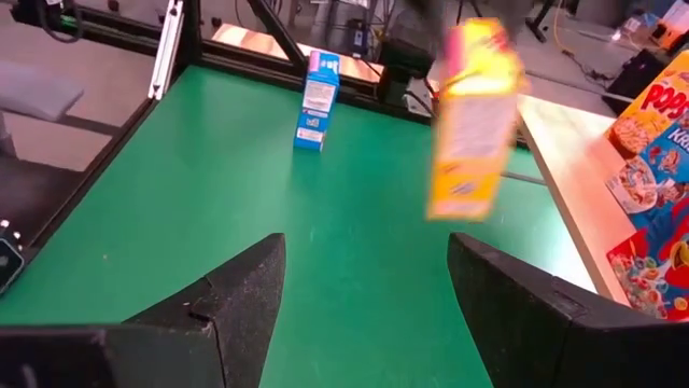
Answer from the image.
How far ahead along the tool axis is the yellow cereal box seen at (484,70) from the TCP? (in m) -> 0.11
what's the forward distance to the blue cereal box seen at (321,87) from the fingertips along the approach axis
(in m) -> 0.37
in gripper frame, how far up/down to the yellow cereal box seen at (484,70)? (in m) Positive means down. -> -0.05
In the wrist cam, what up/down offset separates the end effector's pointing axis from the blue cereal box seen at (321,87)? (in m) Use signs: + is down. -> -0.02
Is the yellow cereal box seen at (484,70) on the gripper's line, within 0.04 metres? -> no
